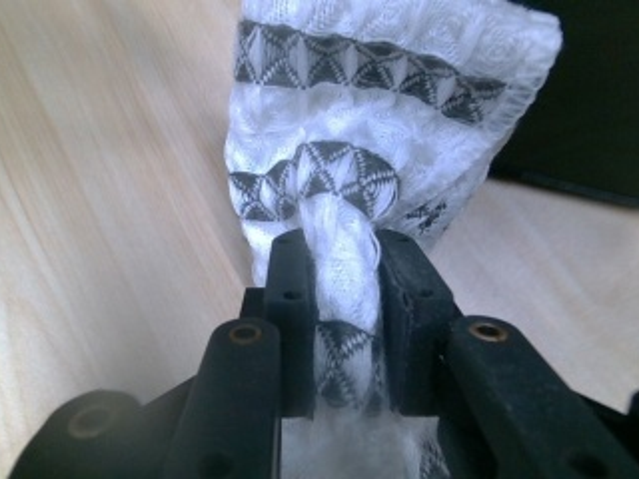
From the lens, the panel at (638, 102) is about 156 mm away.
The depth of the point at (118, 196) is 150 mm.
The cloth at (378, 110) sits 98 mm from the camera.
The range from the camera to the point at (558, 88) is 157 mm.
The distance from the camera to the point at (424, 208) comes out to 103 mm.
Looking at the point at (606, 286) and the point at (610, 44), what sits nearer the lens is the point at (606, 286).
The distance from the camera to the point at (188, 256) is 144 mm.
